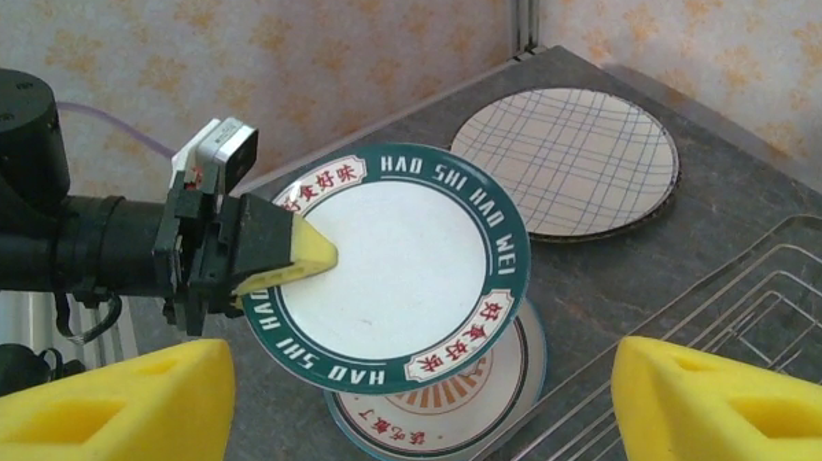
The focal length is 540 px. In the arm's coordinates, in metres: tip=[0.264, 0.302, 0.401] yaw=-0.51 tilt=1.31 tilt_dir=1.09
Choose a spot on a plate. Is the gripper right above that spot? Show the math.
Plate: at (430, 279)
Spot straight below the gripper: below the image
Gap right in the image ≈ -0.018 m
Gap up in the image ≈ 0.159 m
Image right, in the arm's axes = (cos(yaw), sin(yaw)) = (cos(-0.51), sin(-0.51)) = (0.873, -0.488)
Image up, in the arm's axes = (-sin(yaw), cos(yaw)) = (0.488, 0.873)
Move = gap right × image right + gap up × image up = -0.018 × (0.873, -0.488) + 0.159 × (0.488, 0.873) = (0.062, 0.148) m
Goal = tip + move = (0.264, 0.302) + (0.062, 0.148) = (0.326, 0.450) m
Length of the move = √(0.062² + 0.148²) = 0.160 m
Lined up (within 0.02 m)? 0.160 ≥ 0.02, so no
